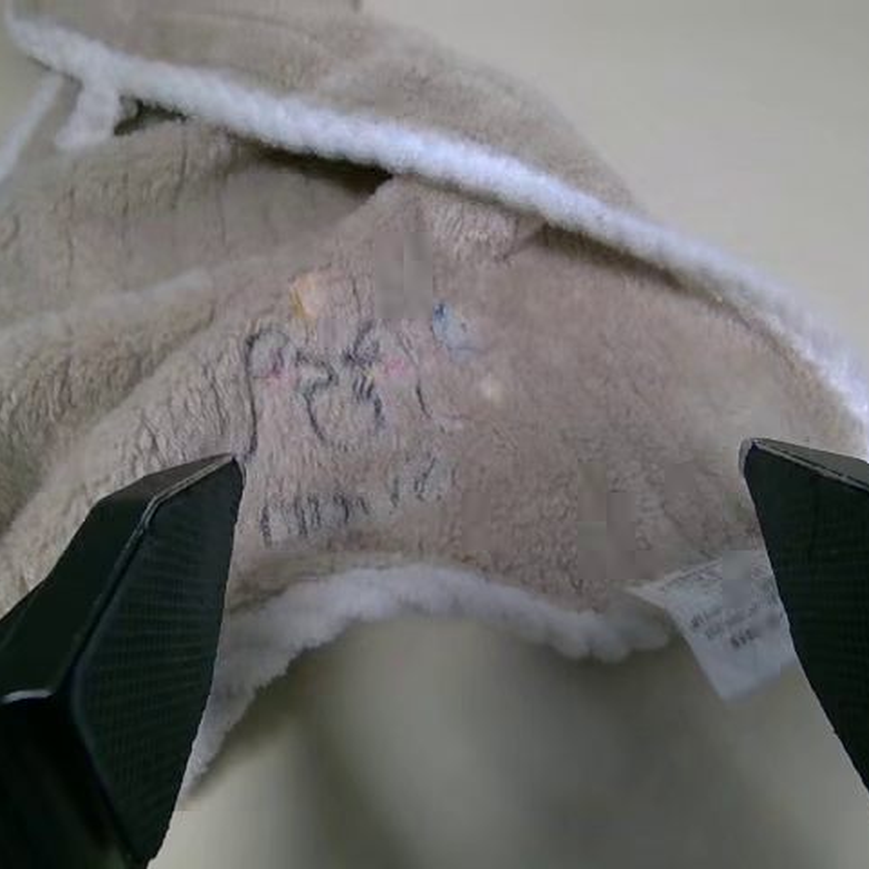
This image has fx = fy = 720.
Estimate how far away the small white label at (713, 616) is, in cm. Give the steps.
Physical span ≈ 2.3 cm
Endpoints: (697, 568), (740, 695)
Apparent span = √((740 - 697)² + (695 - 568)²) = 134 px
Distance from the camera = focal length × physical span / apparent span = 720 × 2.3 / 134 = 12.4 cm
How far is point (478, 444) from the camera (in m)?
0.142
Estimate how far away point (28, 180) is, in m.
0.177
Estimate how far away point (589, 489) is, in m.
0.138
